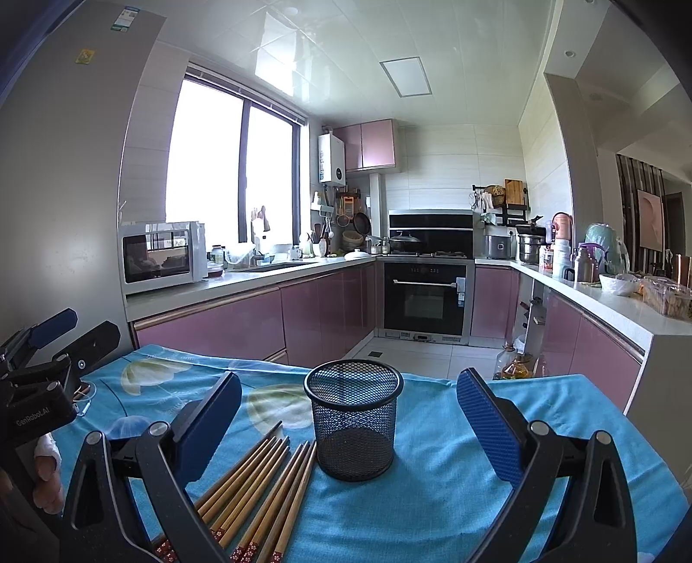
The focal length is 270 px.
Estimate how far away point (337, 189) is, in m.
2.813
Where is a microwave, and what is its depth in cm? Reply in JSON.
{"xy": [159, 255], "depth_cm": 81.4}
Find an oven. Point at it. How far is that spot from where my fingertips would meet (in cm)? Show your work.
Where the fingertips would meet: pixel (350, 373), depth ~ 12.9 cm
Oven: pixel (428, 294), depth ~ 235.9 cm
Forward = object depth - fingertip depth = 235.9 - 12.9 = 223.0 cm
Right of the fingertips ~ 74.0 cm
Down from the fingertips ~ -8.8 cm
Total distance = sqrt(forward**2 + right**2 + down**2) = sqrt(223.0**2 + 74.0**2 + (-8.8)**2) = 235.1 cm
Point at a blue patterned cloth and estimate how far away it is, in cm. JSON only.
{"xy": [440, 495], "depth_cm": 18.6}
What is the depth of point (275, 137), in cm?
208.1
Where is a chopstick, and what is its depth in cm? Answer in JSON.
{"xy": [280, 516], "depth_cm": 16.6}
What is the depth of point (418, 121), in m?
2.361
